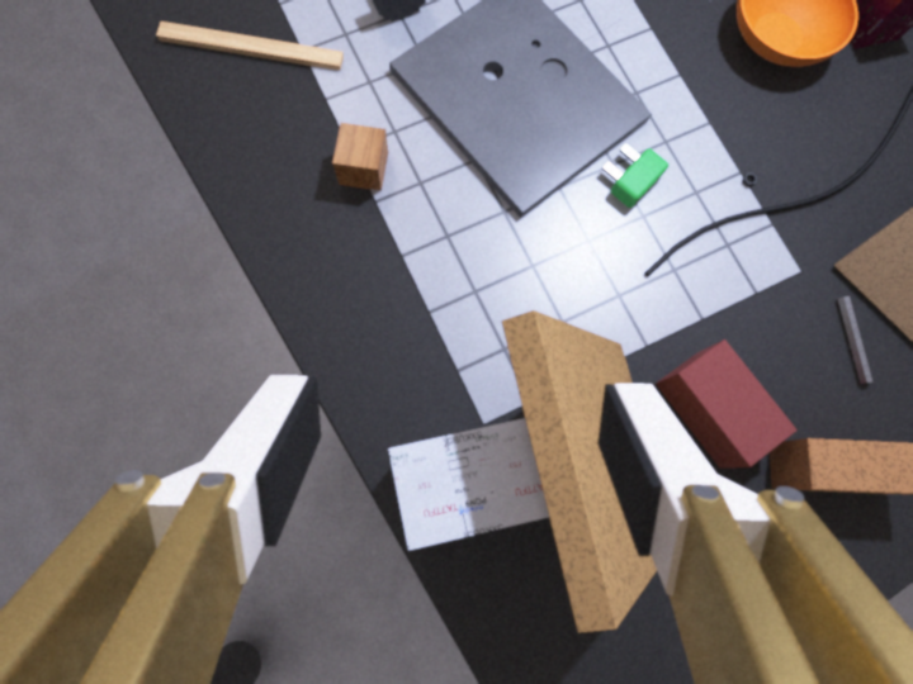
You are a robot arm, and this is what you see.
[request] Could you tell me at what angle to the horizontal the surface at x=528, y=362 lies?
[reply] 30 deg.
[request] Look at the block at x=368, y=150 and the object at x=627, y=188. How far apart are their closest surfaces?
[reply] 170 millimetres.
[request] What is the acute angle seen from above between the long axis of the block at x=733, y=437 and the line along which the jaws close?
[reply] 54 deg.
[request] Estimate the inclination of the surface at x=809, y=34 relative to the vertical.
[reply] 61 deg.
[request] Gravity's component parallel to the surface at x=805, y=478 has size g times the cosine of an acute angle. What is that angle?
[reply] 2 deg.
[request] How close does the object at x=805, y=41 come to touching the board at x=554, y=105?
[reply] 102 millimetres.
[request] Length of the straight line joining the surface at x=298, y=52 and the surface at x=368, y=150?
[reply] 123 millimetres.
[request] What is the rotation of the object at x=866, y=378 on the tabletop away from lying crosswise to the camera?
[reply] 83 deg.
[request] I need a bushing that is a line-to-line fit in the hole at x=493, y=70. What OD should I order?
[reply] 17 millimetres.
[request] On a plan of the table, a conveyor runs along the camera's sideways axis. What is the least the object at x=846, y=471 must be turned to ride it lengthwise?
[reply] 2 deg.
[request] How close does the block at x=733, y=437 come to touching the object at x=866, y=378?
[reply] 87 millimetres.
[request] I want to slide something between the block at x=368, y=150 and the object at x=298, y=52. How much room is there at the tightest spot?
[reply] 69 millimetres.
